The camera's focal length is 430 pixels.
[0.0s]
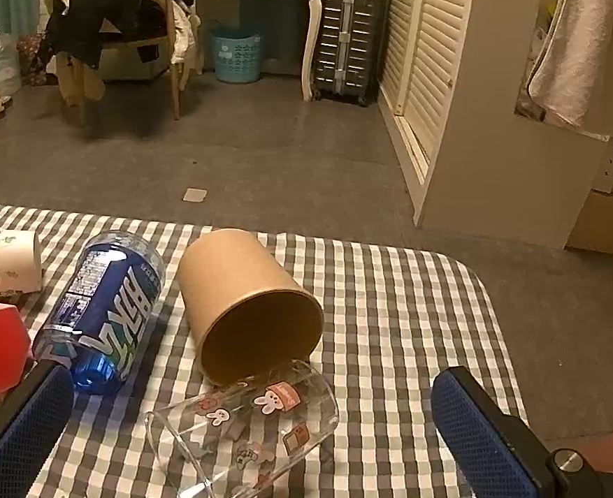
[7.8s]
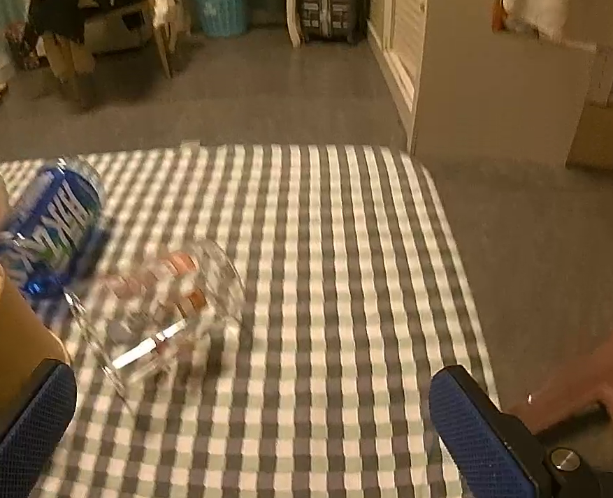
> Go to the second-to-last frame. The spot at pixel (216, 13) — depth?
2.33 meters
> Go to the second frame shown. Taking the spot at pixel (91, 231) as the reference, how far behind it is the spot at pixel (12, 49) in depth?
1.74 meters
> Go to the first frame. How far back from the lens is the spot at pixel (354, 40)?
2.03 meters
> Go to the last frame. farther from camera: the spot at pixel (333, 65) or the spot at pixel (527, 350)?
the spot at pixel (333, 65)
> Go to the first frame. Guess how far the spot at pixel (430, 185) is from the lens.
1.27 meters
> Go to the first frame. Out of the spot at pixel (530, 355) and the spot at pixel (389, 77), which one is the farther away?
the spot at pixel (389, 77)
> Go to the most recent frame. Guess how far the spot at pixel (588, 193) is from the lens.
1.26 meters
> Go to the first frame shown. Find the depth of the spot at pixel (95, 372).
0.23 meters
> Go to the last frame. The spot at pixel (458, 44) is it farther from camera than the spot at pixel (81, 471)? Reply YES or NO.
YES
